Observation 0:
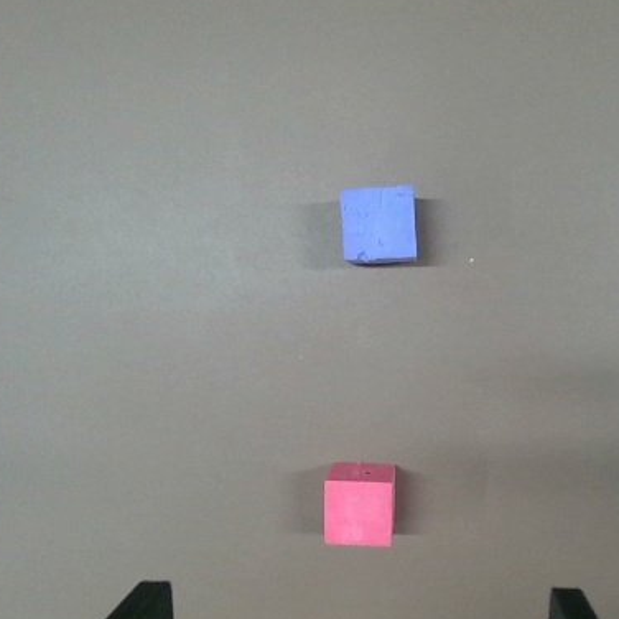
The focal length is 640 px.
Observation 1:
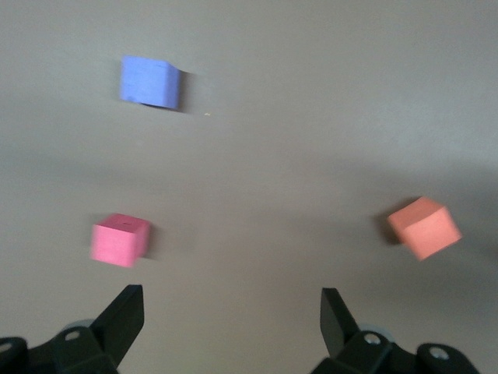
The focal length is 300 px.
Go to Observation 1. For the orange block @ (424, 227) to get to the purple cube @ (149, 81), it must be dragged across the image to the left.
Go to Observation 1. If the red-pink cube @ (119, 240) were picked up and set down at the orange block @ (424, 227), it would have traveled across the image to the right.
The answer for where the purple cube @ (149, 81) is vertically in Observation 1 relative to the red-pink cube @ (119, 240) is up.
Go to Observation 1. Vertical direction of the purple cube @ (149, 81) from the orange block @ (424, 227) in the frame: up
